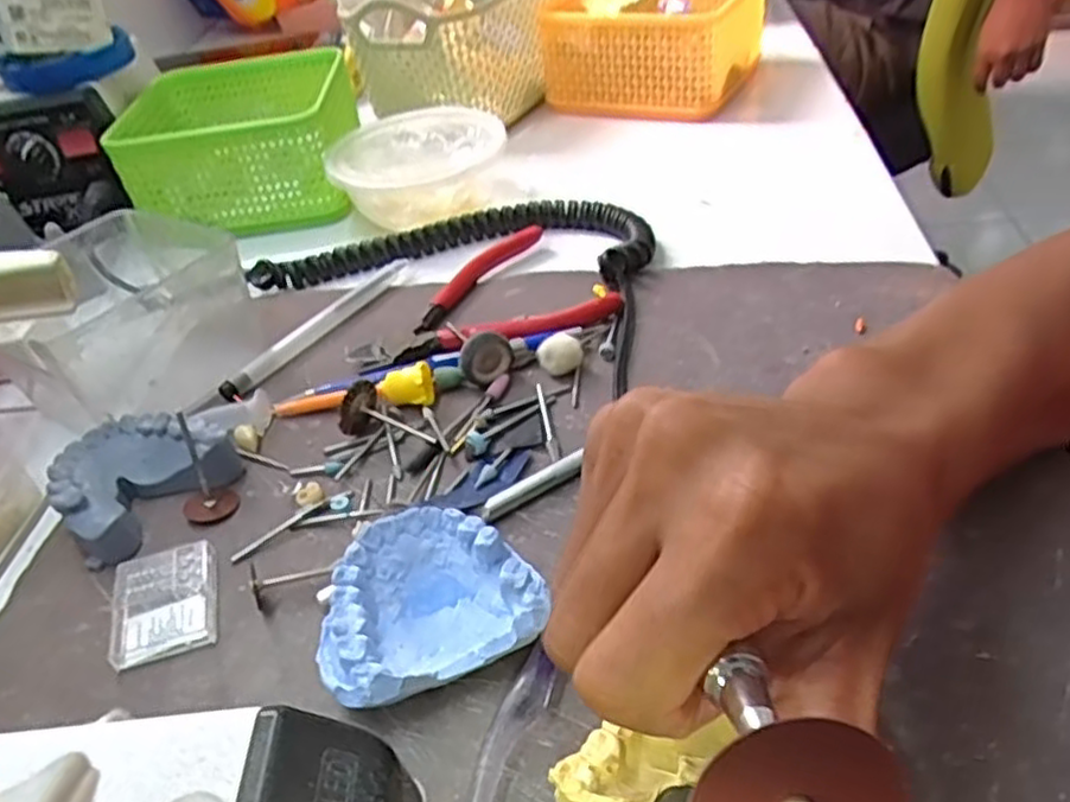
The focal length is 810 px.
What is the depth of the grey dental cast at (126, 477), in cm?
32.3
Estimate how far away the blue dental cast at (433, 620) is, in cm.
25.7
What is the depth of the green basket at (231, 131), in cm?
52.6
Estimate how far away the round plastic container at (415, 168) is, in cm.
49.2
